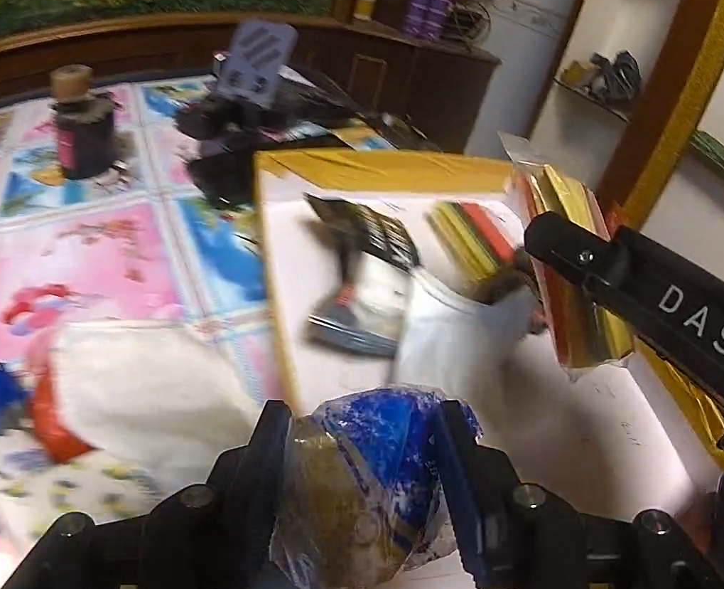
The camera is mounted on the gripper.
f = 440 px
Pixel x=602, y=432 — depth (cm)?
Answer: 22.0
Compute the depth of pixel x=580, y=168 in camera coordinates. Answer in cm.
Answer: 126.3
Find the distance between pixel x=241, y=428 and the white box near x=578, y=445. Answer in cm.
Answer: 17.9
